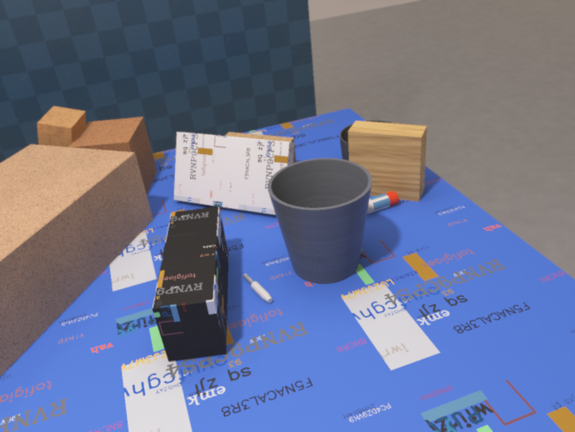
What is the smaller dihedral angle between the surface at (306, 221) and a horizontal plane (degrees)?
approx. 81 deg
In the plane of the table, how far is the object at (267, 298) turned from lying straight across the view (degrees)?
approx. 57 deg
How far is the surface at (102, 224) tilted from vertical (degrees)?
approx. 0 deg
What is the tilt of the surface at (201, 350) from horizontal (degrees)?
approx. 90 deg
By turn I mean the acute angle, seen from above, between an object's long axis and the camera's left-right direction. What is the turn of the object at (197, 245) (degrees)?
approx. 86 deg
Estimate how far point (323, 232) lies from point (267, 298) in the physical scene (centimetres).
approx. 7.8 cm
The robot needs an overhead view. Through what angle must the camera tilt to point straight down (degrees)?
approx. 57 deg
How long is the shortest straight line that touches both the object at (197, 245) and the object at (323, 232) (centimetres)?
approx. 5.2 cm
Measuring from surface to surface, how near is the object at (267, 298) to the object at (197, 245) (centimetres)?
approx. 1.4 cm
